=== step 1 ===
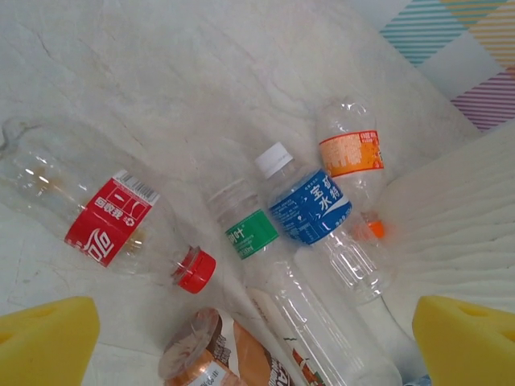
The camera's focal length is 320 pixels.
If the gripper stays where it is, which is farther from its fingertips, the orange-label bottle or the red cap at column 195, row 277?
The orange-label bottle
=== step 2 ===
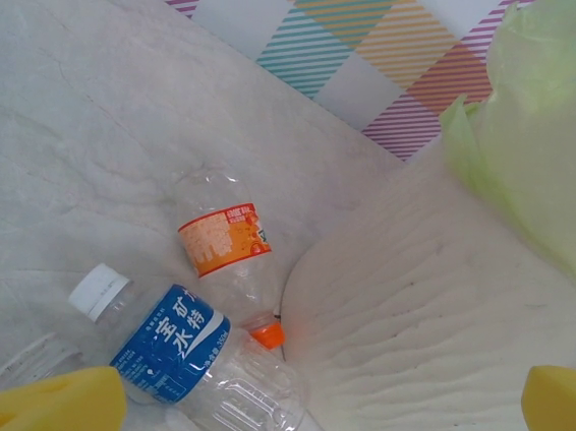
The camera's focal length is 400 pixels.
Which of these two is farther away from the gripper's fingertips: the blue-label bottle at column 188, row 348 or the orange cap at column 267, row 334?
The orange cap
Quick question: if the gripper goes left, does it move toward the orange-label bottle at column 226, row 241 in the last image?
Yes
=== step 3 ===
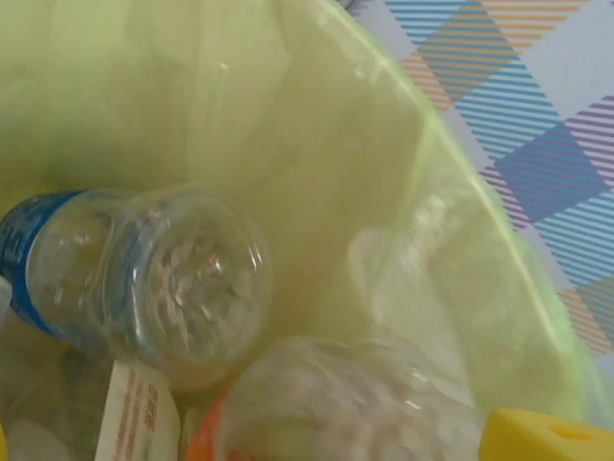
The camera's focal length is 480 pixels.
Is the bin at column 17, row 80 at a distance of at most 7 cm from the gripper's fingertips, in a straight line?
No
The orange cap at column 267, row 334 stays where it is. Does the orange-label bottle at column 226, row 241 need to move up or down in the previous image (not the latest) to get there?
Down
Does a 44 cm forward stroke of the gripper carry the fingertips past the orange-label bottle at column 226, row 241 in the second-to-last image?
Yes
